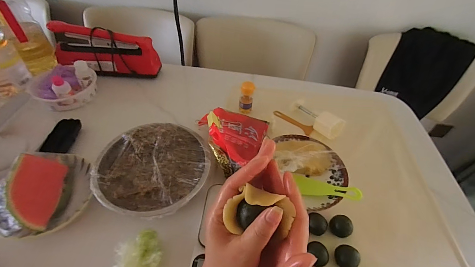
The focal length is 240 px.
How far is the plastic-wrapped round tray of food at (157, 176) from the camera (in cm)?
48.5
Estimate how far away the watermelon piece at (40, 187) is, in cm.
45.8
